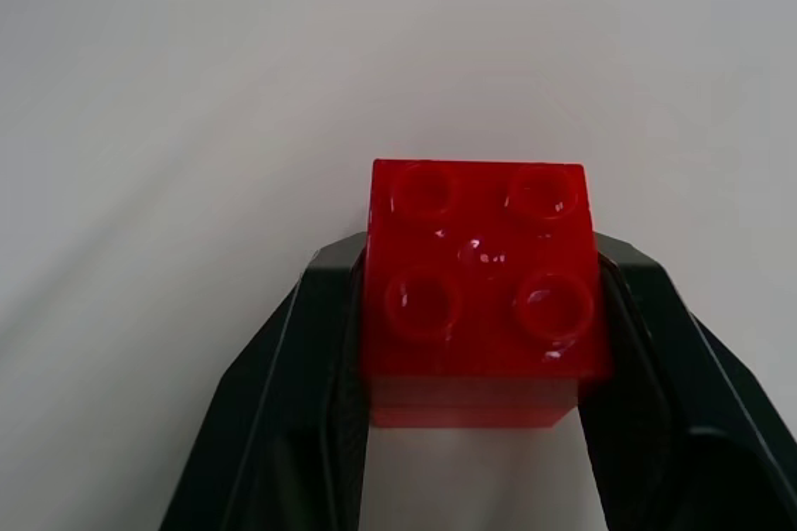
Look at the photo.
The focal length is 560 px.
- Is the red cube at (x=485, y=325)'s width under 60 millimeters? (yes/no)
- Yes
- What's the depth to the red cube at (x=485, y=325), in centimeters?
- About 7.1 centimeters.
